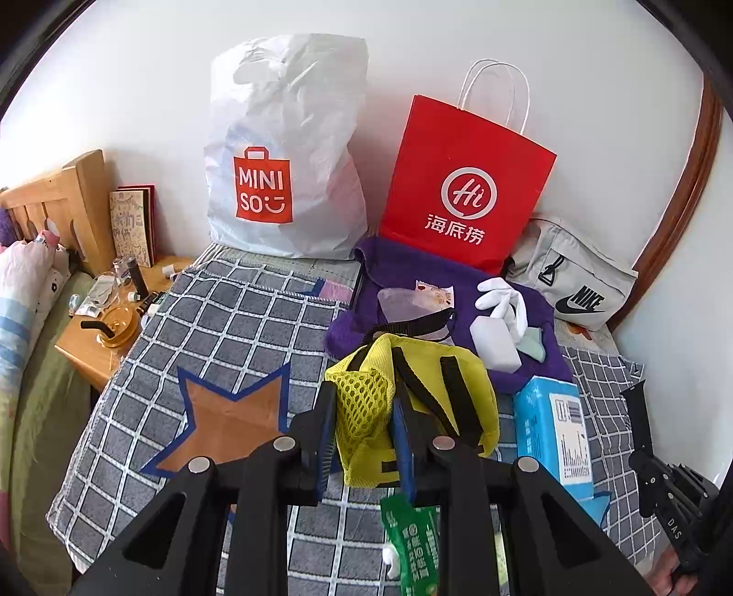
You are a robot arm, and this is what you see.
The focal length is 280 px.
Question: For the point at (401,166) and the point at (170,414), whose distance to the camera is larger?
1. the point at (401,166)
2. the point at (170,414)
Answer: 1.

Question: The point at (517,159) to the point at (170,414), how far?
1. 0.53 m
2. 0.80 m
Answer: 1.

Question: The point at (443,224) vs the point at (517,159): how much deeper into the scene is the first?
1. 0.35 m
2. 0.10 m
3. 0.19 m
4. 0.65 m
Answer: 2.

Question: Estimate the distance from the camera to the point at (240,194).
1. 0.17 m
2. 0.04 m
3. 0.09 m
4. 0.32 m
Answer: 4.

Question: Need depth of the point at (502,360) from the camera.
1. 0.33 m
2. 0.70 m
Answer: 1.

Question: From this vantage point, how far off is the point at (232,180)?
1. 0.31 m
2. 0.75 m
3. 0.49 m
Answer: 1.

